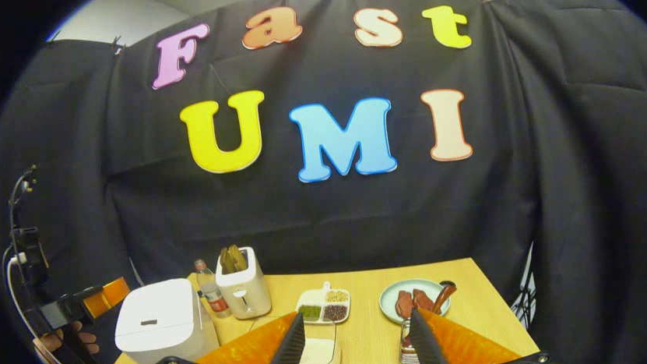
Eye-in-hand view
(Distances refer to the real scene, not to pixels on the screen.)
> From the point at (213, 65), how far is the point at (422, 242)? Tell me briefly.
1119 millimeters or so.
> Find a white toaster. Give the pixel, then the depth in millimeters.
(243, 284), 575 millimeters
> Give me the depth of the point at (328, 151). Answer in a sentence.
The depth is 847 millimeters.
